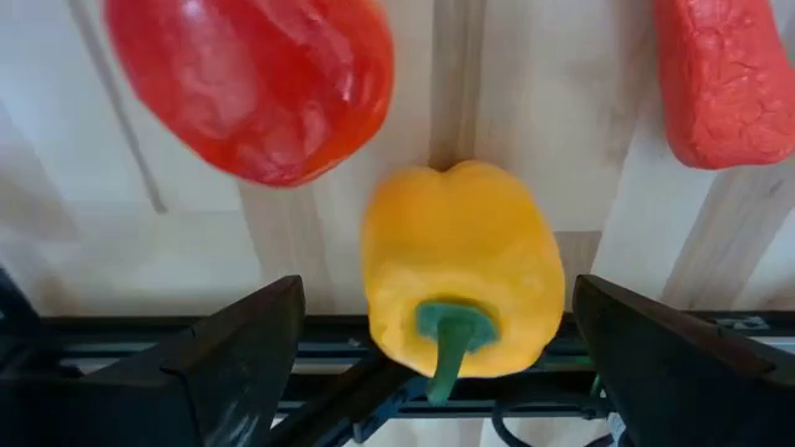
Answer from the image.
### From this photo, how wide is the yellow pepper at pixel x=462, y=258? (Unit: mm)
62mm

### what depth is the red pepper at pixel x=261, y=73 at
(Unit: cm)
10cm

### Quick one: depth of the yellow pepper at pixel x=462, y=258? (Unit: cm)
12cm

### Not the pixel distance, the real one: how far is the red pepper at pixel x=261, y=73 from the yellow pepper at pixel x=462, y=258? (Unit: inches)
3in

